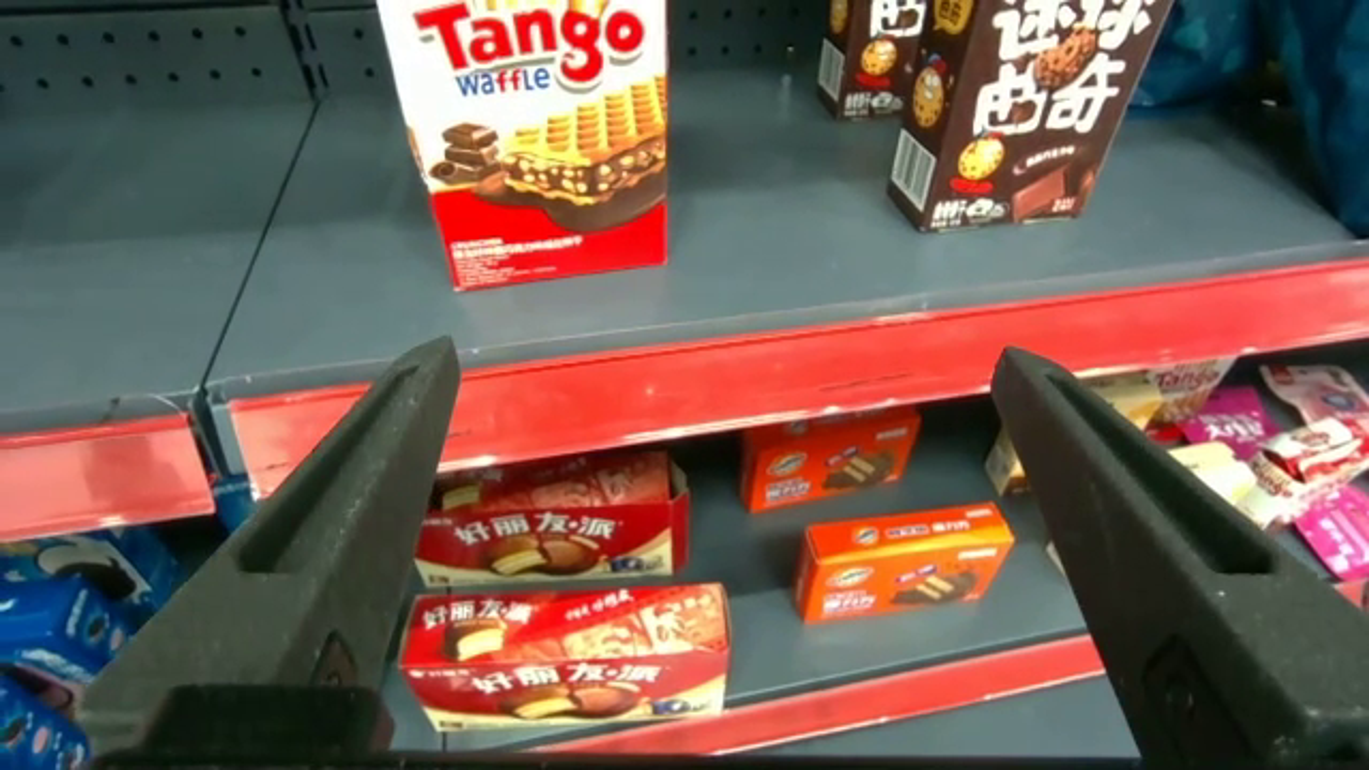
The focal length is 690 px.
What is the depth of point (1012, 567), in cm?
64.7
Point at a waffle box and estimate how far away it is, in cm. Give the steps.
Location: (546, 129)
Edges: (411, 145), (668, 145)
Apparent size = 668 - 411 = 257 px
Real size ≈ 10.6 cm
Distance = focal length * real size / apparent size = 690 * 10.6 / 257 = 28.5 cm
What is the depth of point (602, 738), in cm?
54.1
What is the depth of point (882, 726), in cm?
57.5
